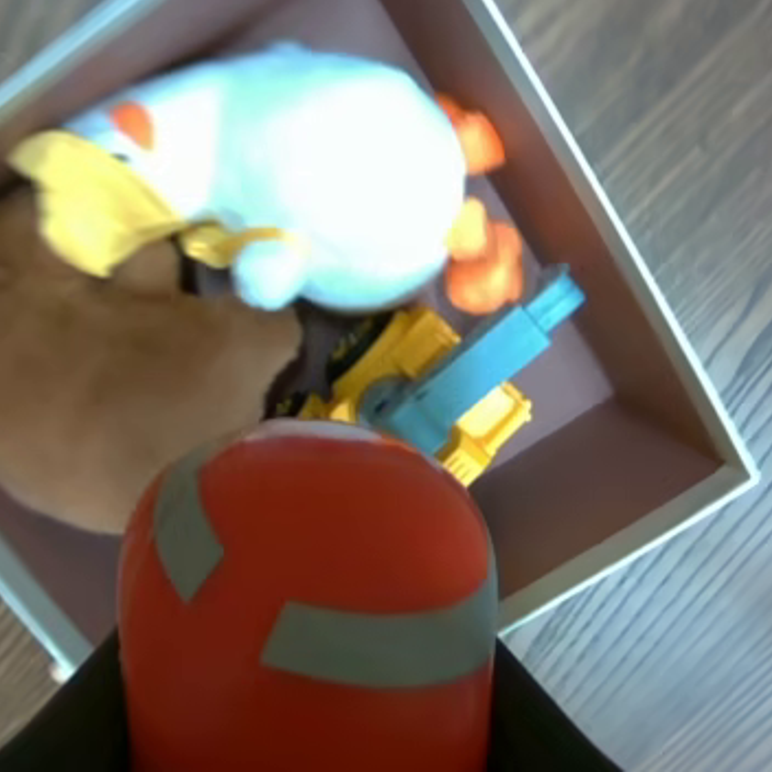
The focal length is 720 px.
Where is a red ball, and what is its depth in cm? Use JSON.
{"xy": [308, 606], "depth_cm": 6.5}
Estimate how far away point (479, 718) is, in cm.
6.6
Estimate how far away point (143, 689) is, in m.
0.069
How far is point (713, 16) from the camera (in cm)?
24.4
